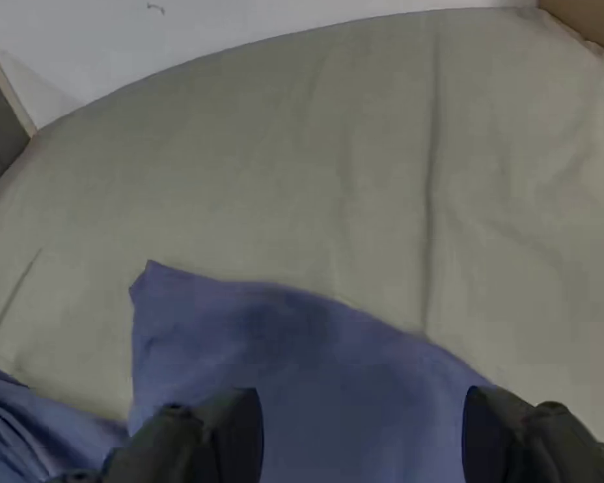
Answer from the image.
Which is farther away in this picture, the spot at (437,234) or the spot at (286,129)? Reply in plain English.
Of the spot at (437,234) and the spot at (286,129), the camera is farther from the spot at (286,129).
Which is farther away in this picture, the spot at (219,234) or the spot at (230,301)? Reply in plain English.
Of the spot at (219,234) and the spot at (230,301), the camera is farther from the spot at (219,234).
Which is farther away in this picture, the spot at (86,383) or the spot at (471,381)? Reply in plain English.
Of the spot at (86,383) and the spot at (471,381), the camera is farther from the spot at (86,383).
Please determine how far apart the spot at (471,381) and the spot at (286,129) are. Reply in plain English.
In the real scene, the spot at (471,381) and the spot at (286,129) are separated by 353mm, point to point.
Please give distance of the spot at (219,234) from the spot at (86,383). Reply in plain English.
distance from the spot at (219,234) to the spot at (86,383) is roughly 179mm
